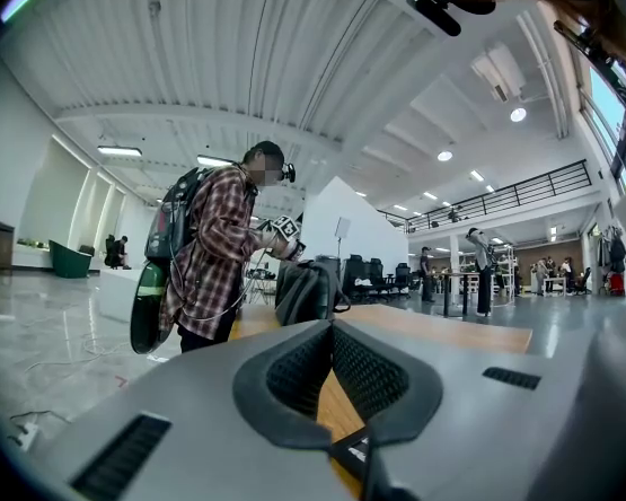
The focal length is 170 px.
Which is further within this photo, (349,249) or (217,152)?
(349,249)

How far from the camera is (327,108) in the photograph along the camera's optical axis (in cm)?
174.9

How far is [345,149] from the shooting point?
219.4cm

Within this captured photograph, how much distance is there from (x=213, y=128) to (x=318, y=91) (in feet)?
5.534

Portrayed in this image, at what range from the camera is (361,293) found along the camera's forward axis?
3.788 metres

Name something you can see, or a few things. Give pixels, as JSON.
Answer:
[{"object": "white ribbed ceiling", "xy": [253, 43]}, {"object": "plaid shirt", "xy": [213, 251]}]

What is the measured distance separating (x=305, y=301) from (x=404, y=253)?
5206 millimetres

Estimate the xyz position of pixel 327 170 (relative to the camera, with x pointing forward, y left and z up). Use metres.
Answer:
(2.873, -0.247, 1.436)

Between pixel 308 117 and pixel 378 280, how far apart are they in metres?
3.845

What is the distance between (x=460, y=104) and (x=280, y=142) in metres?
3.061

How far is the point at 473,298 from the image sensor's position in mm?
2863

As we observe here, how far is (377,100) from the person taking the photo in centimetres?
143.7

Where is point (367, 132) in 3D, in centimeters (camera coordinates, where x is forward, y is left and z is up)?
(177.7, -65.3, 147.4)

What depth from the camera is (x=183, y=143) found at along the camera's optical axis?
7.767 ft

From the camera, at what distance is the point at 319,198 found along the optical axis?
12.536ft

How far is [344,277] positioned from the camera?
392.2 cm

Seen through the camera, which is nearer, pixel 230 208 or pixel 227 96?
pixel 230 208

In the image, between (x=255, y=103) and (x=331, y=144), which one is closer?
(x=255, y=103)
